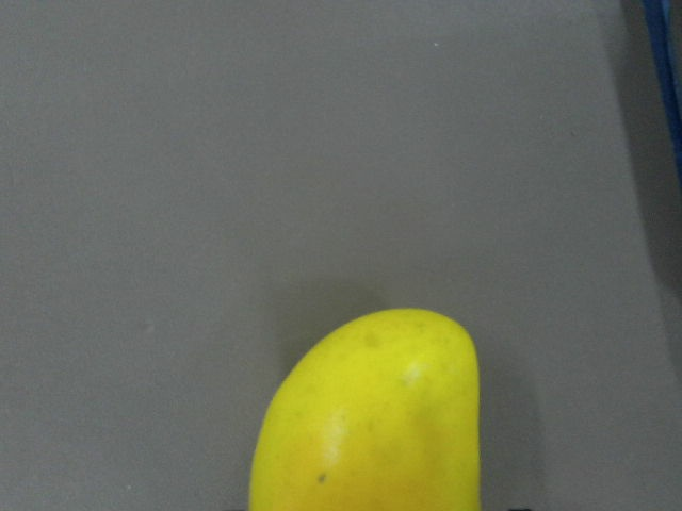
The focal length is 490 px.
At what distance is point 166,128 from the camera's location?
0.558 ft

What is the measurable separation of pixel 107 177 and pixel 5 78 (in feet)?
0.156

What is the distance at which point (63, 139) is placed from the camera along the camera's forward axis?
16.8cm

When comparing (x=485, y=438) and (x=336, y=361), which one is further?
(x=485, y=438)

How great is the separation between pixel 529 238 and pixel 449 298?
0.036 metres

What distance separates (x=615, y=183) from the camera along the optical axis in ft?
0.590

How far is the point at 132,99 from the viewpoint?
0.169 metres

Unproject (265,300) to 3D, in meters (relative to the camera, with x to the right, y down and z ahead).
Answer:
(-0.026, 0.015, 0.171)

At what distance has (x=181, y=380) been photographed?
0.553ft

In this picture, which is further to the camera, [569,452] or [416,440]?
[569,452]

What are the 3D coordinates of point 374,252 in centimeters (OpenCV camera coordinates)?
(1.2, -0.2, 17.4)

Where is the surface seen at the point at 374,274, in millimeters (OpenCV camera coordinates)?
(12, 6, 174)

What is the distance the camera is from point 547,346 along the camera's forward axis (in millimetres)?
177

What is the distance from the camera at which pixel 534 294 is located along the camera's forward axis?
6.97 inches

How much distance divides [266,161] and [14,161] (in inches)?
3.33

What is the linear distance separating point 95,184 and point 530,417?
0.563ft

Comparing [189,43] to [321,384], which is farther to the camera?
[189,43]

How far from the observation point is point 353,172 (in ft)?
0.571

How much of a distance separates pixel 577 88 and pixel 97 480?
217 mm

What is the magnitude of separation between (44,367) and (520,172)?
0.178 meters

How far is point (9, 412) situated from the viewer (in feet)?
0.540
